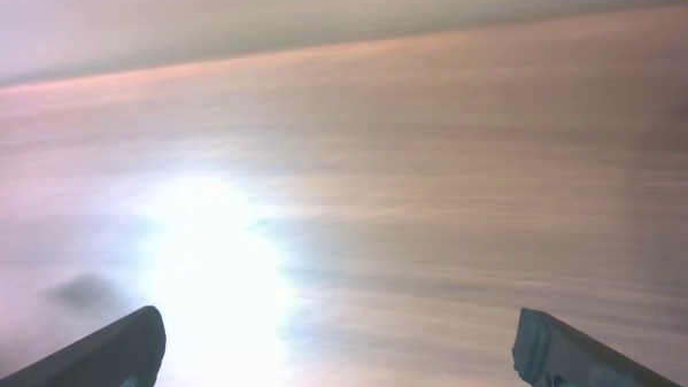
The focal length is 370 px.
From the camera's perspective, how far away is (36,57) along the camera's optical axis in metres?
0.51

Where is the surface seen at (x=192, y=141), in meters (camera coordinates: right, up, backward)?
(-0.159, 0.054, -0.390)

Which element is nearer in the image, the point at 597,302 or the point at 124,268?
the point at 597,302

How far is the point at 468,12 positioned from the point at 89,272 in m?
0.45

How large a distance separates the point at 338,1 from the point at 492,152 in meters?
0.20

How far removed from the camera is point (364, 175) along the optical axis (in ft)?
1.03

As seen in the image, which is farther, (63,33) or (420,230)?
(63,33)

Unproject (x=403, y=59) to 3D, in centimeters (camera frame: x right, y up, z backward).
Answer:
(5.4, 12.1, -33.3)

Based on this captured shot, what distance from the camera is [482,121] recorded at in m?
0.29

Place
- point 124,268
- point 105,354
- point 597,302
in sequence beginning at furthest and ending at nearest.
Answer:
point 124,268, point 597,302, point 105,354

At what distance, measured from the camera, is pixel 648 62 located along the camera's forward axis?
10.41 inches

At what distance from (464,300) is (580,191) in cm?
11.0

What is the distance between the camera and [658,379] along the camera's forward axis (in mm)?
61

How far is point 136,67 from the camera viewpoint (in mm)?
459

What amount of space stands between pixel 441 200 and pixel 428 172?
0.082ft

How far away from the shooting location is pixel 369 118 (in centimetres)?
32.7

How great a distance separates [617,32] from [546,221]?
15.7 centimetres

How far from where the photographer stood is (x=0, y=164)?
0.49 metres

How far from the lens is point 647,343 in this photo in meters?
0.22

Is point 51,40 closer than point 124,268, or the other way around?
point 124,268

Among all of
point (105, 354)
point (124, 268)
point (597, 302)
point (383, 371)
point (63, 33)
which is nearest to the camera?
point (105, 354)

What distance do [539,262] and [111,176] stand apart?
16.97 inches

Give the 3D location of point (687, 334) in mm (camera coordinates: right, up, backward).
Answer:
(201, -83, -216)
